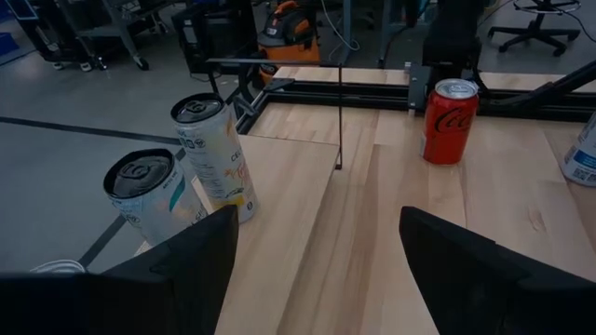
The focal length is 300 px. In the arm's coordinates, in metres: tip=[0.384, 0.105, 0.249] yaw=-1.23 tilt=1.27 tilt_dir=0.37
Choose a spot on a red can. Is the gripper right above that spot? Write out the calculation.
Red can: pixel (452, 106)
Going straight down, the gripper lands: below the picture
Offset right in the picture ≈ 0.184 m
Offset up in the picture ≈ 0.302 m
Picture right, in the arm's axes = (cos(yaw), sin(yaw)) = (cos(-1.23), sin(-1.23)) = (0.334, -0.942)
Picture up, in the arm's axes = (-sin(yaw), cos(yaw)) = (0.942, 0.334)
Move = offset right * picture right + offset up * picture up = 0.184 * (0.334, -0.942) + 0.302 * (0.942, 0.334) = (0.346, -0.072) m
Target = tip + move = (0.384, 0.105) + (0.346, -0.072) = (0.730, 0.033) m
Length of the move = sqrt(0.346^2 + (-0.072)^2) = 0.353 m
Lined up (within 0.02 m)? 0.353 >= 0.02, so no
